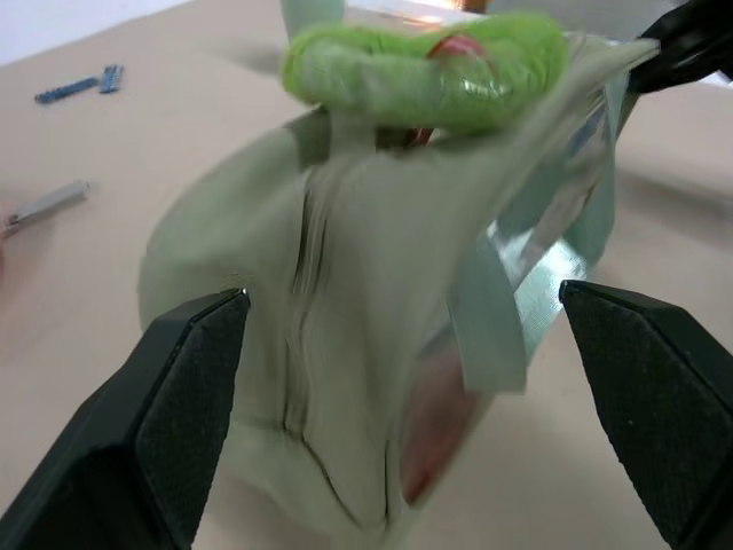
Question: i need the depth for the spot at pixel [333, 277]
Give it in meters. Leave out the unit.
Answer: 0.109

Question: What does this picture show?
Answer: A pale green fabric bag or pouch with a bright green fuzzy item at its top sits above a beige table, between two black gripper fingers, with a few small objects lying around.

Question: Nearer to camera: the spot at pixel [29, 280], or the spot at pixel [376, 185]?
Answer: spot at pixel [376, 185]

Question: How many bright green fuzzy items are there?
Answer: Just one.

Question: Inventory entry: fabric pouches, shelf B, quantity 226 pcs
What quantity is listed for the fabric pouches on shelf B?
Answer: 226 pcs

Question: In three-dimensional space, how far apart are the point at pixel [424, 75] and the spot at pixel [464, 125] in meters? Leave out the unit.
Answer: 0.015

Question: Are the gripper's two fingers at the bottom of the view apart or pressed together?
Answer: They are apart.

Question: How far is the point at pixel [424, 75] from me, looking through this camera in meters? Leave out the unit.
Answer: 0.106

